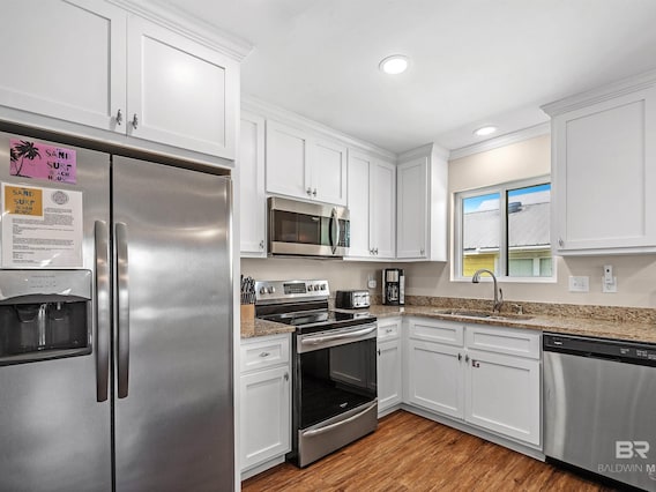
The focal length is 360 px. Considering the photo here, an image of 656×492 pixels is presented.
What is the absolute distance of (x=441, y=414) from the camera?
2914 mm

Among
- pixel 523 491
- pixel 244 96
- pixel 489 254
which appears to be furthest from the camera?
pixel 489 254

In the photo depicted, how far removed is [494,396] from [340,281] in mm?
1583

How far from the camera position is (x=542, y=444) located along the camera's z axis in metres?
2.36

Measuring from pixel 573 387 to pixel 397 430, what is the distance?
1258 mm

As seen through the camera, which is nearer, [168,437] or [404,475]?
[168,437]

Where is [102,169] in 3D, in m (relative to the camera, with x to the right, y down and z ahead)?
(-0.87, -0.29, 1.38)

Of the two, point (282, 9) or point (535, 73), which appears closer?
point (282, 9)

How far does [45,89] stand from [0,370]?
0.99 m

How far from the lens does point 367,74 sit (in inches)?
87.2

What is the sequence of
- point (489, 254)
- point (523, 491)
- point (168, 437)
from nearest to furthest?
point (168, 437)
point (523, 491)
point (489, 254)

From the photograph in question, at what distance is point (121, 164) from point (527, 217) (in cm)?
309

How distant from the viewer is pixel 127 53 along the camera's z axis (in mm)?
1504

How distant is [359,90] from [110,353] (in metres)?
2.07

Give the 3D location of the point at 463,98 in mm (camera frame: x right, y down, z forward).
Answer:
(936, -1016, 2513)

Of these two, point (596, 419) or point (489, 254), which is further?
point (489, 254)

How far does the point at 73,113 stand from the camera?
1373 millimetres

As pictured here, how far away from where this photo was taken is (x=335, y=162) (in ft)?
10.2

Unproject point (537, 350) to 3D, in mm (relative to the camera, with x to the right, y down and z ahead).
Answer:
(1368, 683, 2383)

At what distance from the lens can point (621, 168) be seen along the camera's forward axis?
231 centimetres

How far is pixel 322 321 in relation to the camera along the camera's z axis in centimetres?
257

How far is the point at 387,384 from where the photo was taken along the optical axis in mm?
3022

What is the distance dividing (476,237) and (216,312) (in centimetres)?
272
